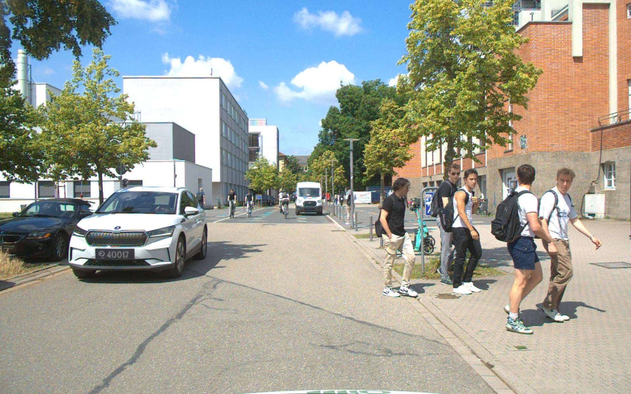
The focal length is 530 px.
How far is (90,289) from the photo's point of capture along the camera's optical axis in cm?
849

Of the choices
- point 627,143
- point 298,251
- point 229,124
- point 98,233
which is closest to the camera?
point 98,233

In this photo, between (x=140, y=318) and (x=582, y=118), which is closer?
(x=140, y=318)

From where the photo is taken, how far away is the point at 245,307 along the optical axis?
736cm

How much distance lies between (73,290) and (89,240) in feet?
2.92

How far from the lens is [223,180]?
70319mm

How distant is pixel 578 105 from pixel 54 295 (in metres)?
24.3

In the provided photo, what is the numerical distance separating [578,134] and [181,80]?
53210 mm

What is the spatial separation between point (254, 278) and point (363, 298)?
8.82ft

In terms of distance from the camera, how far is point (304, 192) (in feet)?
136

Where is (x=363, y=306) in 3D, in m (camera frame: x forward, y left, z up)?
(7.48, -0.60, -1.51)

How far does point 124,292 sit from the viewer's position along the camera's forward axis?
27.7ft

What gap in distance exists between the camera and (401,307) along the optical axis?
23.8ft

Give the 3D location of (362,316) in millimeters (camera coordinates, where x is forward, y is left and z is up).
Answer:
(6757, -540, -1487)

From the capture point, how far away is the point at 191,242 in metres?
10.5

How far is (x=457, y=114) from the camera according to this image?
930 centimetres

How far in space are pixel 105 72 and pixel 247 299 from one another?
26.0 meters

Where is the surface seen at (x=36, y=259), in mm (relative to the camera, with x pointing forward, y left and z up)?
(11119, 5957, -1321)

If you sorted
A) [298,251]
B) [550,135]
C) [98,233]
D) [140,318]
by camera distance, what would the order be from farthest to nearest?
[550,135]
[298,251]
[98,233]
[140,318]

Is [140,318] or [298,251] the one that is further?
[298,251]

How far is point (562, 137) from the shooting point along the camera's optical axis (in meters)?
25.2

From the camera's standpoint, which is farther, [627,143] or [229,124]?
[229,124]

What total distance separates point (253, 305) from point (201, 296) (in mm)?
1165
